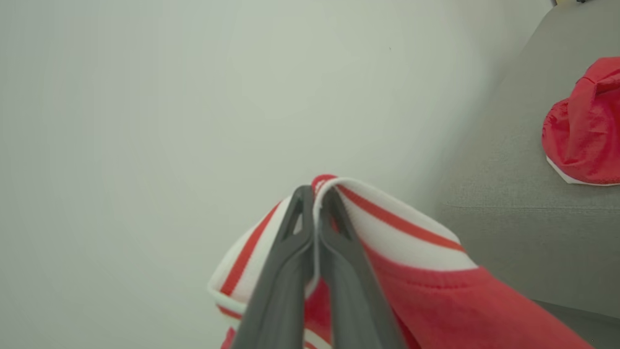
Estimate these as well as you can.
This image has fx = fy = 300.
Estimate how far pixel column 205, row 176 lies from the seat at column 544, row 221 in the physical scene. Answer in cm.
63.5
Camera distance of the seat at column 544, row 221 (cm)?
48.1
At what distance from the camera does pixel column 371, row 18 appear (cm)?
88.7
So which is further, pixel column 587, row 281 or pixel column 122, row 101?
pixel column 122, row 101
